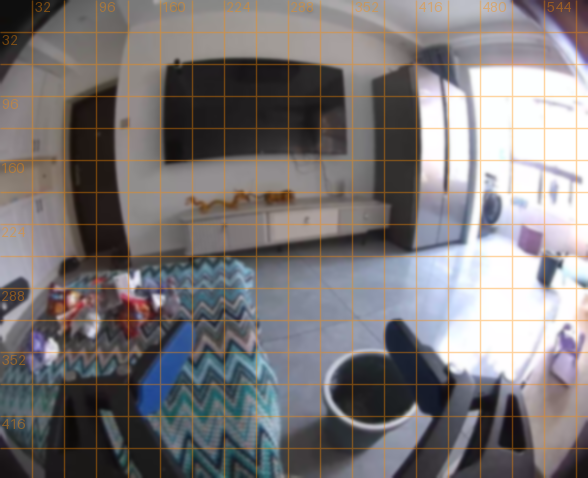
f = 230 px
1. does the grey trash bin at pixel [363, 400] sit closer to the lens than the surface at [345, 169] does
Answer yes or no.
Yes.
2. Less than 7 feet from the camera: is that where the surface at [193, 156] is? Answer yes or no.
Yes.
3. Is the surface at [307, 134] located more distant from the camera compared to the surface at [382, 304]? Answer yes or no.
Yes.
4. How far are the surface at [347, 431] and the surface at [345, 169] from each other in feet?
Roughly 6.8 feet.
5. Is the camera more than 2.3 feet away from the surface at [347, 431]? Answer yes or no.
No.
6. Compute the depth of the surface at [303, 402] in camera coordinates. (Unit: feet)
Roughly 2.2 feet.
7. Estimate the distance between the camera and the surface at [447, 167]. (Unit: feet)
Roughly 5.4 feet.
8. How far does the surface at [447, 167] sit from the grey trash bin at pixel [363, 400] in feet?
Roughly 6.9 feet.
